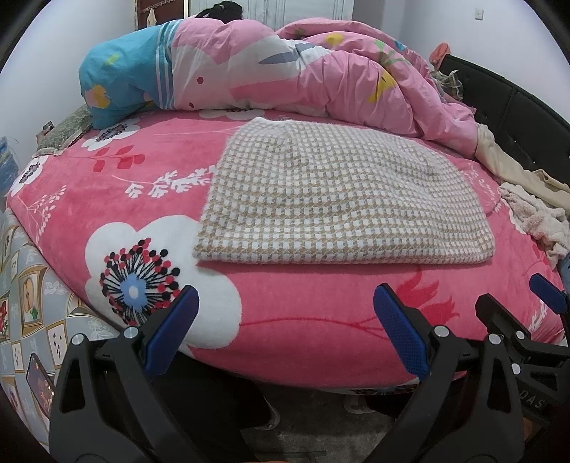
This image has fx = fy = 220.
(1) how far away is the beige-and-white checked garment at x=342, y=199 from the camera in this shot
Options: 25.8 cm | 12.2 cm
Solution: 25.8 cm
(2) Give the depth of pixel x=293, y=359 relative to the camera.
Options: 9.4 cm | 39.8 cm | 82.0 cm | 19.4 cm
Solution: 19.4 cm
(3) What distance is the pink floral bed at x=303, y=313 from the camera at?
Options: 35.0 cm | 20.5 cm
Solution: 20.5 cm
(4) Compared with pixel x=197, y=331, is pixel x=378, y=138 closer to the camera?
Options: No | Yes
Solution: No
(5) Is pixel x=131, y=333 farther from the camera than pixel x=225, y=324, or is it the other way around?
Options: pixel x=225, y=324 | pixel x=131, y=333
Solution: pixel x=225, y=324
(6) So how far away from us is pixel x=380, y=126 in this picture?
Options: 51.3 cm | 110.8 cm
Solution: 51.3 cm
